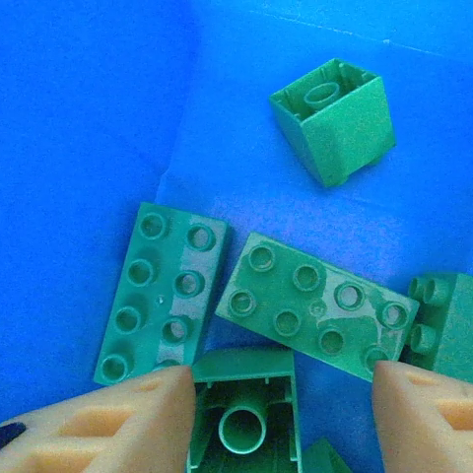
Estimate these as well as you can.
With left and right reversed by mistake, which of the green lego at <332, 113> or the green brick at <174, 256> would be picked as 'the one on the left'?
The green lego.
Between the green lego at <332, 113> and the image centre, which has the larger pixel x-coordinate, the object or the centre?
The object.
Between saying the blue bin at <104, 105> is on the photo's right and saying it is on the photo's left, which is the mistake, the first or the second?
The first.
